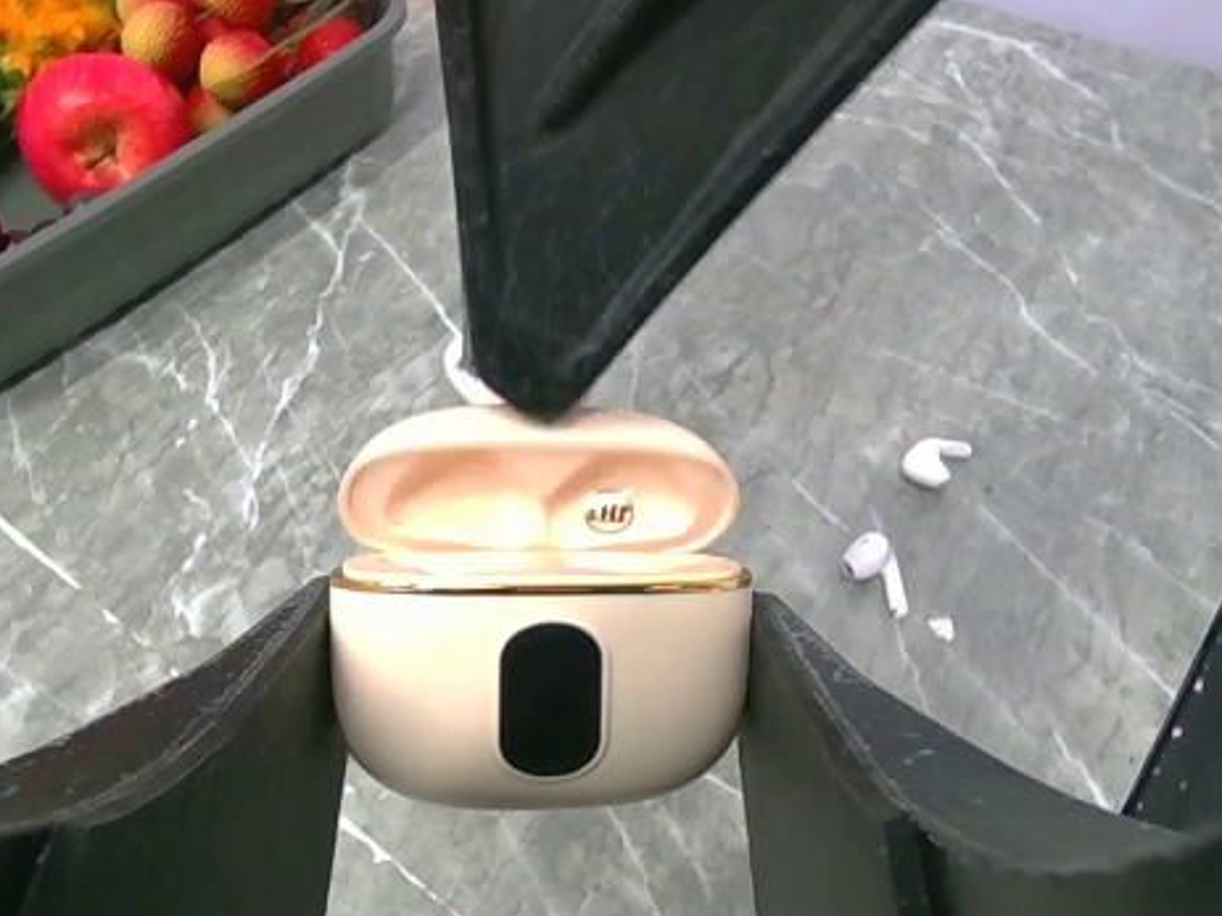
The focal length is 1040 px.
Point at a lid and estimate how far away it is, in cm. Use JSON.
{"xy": [537, 497], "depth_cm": 13.2}
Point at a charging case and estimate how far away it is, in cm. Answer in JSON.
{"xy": [545, 724], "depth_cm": 12.2}
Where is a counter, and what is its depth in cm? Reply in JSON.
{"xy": [1025, 246], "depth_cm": 48.0}
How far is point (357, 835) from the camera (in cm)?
31.3
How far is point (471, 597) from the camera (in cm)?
11.9
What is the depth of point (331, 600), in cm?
12.7
